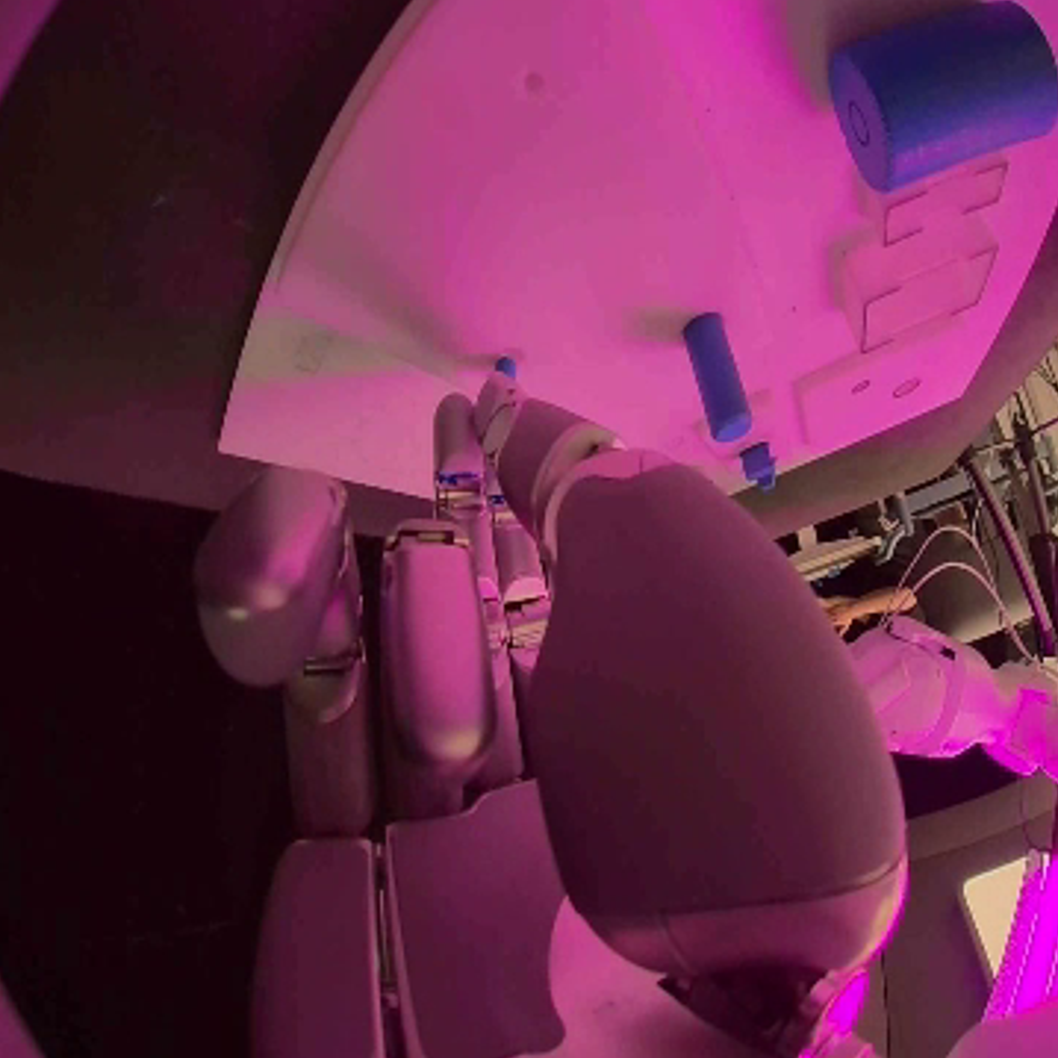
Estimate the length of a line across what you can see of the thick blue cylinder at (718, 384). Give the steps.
Actual size ≈ 4.0 cm
Edge pixels: (699, 315), (734, 437)
Apparent size = √((734 - 699)² + (437 - 315)²) = 127 px
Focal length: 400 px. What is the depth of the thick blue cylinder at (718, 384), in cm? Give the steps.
Distance = focal length × actual size / apparent size = 400 × 4.0 / 127 = 12.6 cm
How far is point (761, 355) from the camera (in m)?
0.180
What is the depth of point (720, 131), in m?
0.082
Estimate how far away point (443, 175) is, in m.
0.080
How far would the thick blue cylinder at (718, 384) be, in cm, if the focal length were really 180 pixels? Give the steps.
Distance = focal length × actual size / apparent size = 180 × 4.0 / 127 = 5.7 cm
